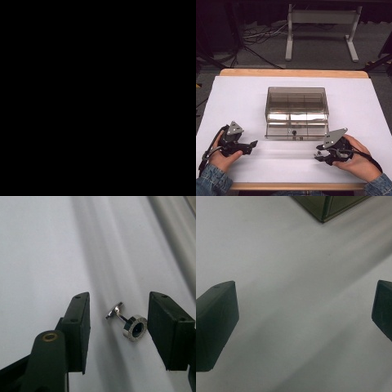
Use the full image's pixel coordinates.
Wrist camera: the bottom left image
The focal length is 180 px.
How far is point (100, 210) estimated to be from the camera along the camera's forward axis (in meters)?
0.166

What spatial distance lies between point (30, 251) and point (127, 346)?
0.361ft

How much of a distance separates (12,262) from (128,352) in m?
0.116

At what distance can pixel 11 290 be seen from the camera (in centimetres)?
14.0

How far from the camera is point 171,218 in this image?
162 millimetres

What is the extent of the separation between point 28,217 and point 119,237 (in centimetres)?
8.6

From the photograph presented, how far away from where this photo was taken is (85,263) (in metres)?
0.147

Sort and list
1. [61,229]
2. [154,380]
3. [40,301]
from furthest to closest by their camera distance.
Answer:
[61,229]
[40,301]
[154,380]

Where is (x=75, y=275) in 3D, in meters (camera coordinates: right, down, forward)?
(-0.018, -0.015, 0.143)

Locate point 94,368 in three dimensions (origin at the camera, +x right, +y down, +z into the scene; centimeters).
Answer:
(-0.2, 5.0, 11.9)

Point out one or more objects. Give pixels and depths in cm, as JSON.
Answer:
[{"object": "small silver cufflink", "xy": [127, 322], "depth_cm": 12.1}]

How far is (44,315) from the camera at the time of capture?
0.133m

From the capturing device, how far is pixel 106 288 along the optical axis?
0.139 m

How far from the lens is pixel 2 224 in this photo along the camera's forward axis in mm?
163

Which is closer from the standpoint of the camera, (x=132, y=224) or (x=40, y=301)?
(x=40, y=301)

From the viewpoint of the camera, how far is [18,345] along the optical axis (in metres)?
0.126

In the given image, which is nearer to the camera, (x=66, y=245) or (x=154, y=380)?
(x=154, y=380)

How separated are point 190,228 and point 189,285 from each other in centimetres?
5.7
